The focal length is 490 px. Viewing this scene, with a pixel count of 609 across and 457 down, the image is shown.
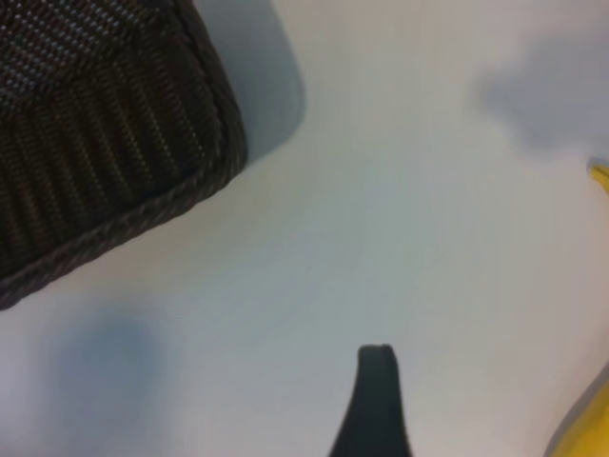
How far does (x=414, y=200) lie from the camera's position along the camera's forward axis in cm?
35.7

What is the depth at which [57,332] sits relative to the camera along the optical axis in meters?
0.42

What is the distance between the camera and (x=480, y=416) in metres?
0.33

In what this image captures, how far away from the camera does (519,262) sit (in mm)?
335

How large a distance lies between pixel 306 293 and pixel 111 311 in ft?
0.55

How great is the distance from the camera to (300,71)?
39.2 centimetres

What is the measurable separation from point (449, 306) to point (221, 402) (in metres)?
0.18

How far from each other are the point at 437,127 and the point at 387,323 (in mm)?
147

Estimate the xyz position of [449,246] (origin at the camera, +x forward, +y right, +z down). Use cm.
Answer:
(34.8, 10.1, 2.0)

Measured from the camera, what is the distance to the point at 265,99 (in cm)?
39.7

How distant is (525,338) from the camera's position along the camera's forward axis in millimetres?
330

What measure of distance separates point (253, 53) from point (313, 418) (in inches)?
11.33

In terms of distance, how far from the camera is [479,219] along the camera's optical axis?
345 mm

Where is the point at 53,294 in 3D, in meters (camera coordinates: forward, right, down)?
(0.428, -0.220, 0.067)

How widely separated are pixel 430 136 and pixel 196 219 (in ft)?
0.64

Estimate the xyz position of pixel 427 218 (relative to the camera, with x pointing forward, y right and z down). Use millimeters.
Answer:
(354, 87, 1)

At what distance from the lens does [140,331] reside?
1.306 feet

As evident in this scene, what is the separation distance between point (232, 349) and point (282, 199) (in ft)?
0.40
